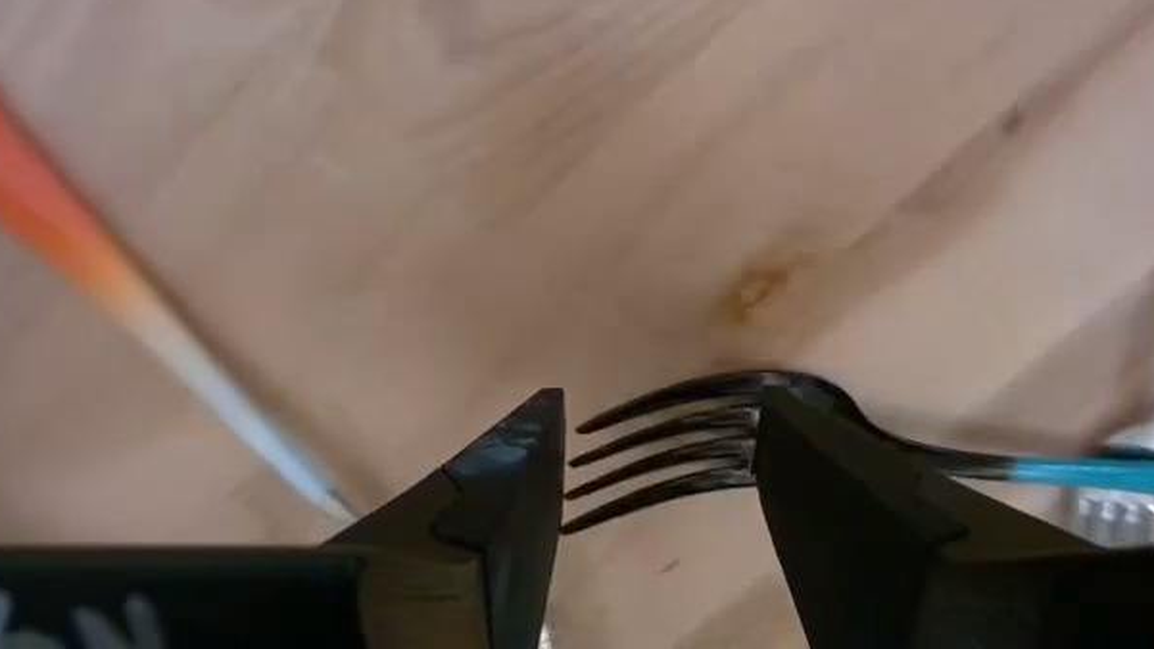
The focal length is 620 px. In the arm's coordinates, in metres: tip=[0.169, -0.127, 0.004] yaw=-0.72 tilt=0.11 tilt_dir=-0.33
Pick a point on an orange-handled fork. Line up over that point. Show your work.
Orange-handled fork: pixel (25, 198)
Spot straight below the gripper: (633, 377)
Error right in the image ≈ -0.108 m
Error up in the image ≈ 0.038 m
Image right, in the arm's axes = (cos(yaw), sin(yaw)) = (cos(-0.72), sin(-0.72)) = (0.752, -0.659)
Image up, in the arm's axes = (-sin(yaw), cos(yaw)) = (0.659, 0.752)
Move = error right * image right + error up * image up = -0.108 * (0.752, -0.659) + 0.038 * (0.659, 0.752) = (-0.056, 0.100) m
Target = tip + move = (0.169, -0.127) + (-0.056, 0.100) = (0.113, -0.027) m
Distance to move = sqrt((-0.056)^2 + 0.100^2) = 0.115 m
Lined up before the move (within 0.02 m)? 0.115 >= 0.02, so no
